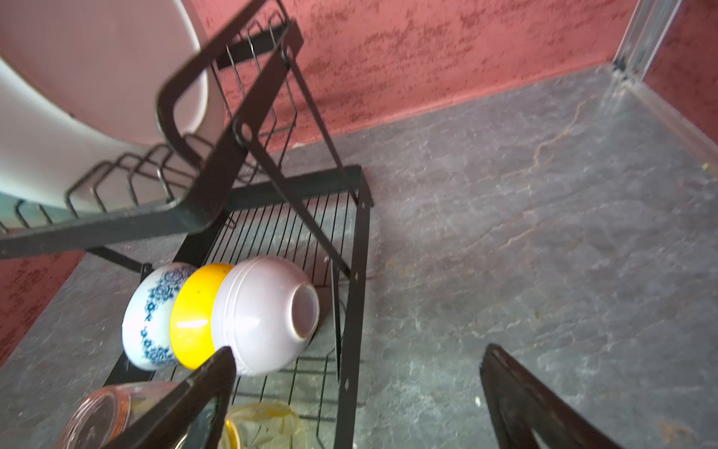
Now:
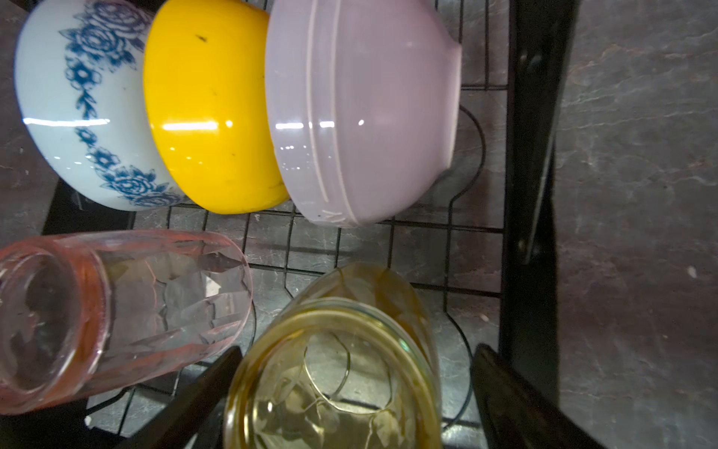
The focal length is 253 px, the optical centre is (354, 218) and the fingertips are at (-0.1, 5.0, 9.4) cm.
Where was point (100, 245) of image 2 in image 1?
[132, 390]
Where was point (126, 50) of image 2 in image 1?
[171, 293]
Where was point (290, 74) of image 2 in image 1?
[219, 309]
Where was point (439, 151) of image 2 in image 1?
[287, 333]
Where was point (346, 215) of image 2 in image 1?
[247, 369]
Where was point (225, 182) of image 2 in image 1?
[198, 351]
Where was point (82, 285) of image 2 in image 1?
[119, 410]
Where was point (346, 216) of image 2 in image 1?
[247, 370]
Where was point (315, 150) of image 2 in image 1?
[226, 339]
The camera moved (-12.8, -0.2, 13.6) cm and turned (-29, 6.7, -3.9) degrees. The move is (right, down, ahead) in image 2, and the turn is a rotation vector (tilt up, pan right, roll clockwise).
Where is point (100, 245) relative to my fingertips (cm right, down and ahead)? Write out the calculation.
In image 1: (132, 390)
Lens distortion: small, but non-square pixels can throw off triangulation
Depth: about 10.9 cm
Right of the camera = (x - centre x) * depth / focal length = (100 - 354) * 10.9 / 253 = -10.9 cm
Down from the camera = (y - centre y) * depth / focal length = (245 - 218) * 10.9 / 253 = 1.2 cm
From the fingertips = (right, down, depth) - fingertips = (-10.9, 1.2, 10.9) - (-0.1, 5.0, 9.4) = (-10.8, -3.8, 1.5) cm
Would closing now pinch that exact spot? no
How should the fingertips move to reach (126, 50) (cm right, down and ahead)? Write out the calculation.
In image 1: (171, 293)
Lens distortion: small, but non-square pixels can throw off triangulation
Depth: about 11.9 cm
Right of the camera: about -10.8 cm
Down from the camera: about -7.4 cm
From the fingertips = (right, down, depth) - fingertips = (-10.8, -7.4, 11.9) - (-0.1, 5.0, 9.4) = (-10.7, -12.4, 2.5) cm
Would closing now pinch that exact spot? no
